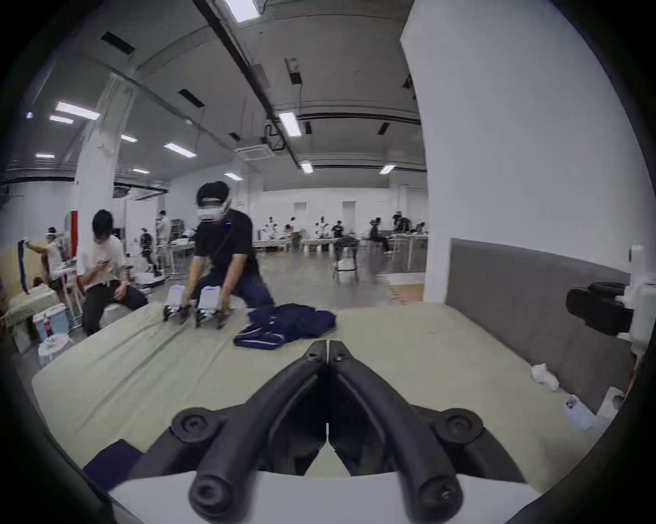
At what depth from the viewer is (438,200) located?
4.065 ft

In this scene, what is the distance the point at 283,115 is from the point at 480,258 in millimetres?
4419

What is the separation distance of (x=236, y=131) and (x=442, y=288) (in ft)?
29.388

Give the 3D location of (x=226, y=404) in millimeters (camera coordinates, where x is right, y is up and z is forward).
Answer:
(-262, -367, 369)

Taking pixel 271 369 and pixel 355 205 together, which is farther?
pixel 355 205

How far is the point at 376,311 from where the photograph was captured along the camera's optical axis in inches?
38.48

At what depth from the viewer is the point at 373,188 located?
8.691 m

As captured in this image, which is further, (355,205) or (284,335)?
(355,205)

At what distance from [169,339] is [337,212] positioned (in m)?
8.657

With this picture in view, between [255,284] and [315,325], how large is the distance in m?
0.621

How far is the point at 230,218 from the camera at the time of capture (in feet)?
3.718

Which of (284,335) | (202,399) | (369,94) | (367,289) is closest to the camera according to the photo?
(202,399)

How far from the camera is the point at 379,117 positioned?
12.449ft

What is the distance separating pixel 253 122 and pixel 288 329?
8198mm

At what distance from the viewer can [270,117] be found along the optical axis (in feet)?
11.747

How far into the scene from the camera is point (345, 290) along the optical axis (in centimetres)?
283.7

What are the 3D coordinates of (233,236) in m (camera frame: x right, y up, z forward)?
(-0.607, 0.166, 1.150)

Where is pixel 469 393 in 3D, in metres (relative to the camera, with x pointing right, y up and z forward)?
(0.390, -0.363, 0.362)

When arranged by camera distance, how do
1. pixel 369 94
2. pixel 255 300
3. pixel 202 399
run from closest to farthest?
pixel 202 399, pixel 255 300, pixel 369 94

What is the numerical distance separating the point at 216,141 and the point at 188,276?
4.938 m

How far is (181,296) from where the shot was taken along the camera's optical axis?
32.44 inches

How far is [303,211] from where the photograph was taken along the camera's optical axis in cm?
870.8
